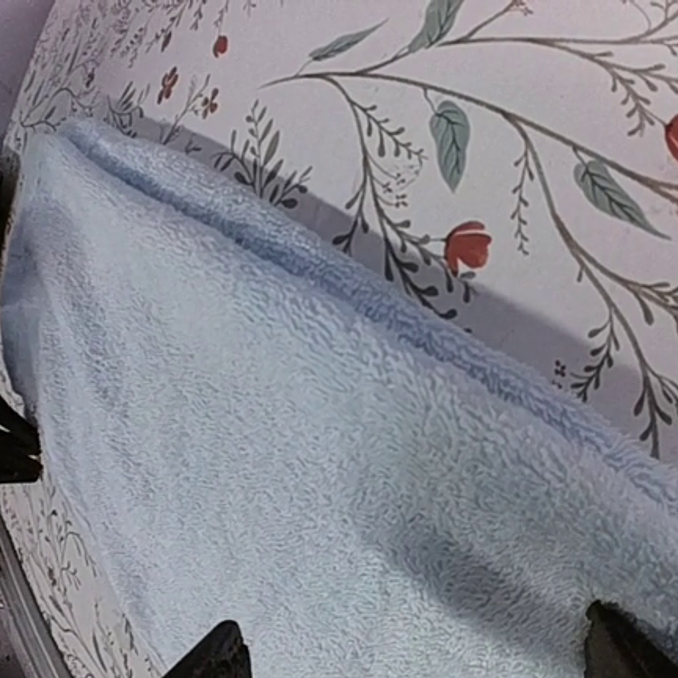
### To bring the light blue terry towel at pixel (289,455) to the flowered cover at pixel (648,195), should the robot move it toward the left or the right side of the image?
right

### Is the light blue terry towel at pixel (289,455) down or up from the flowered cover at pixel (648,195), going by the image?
down

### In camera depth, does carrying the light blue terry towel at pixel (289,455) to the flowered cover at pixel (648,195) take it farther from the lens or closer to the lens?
closer

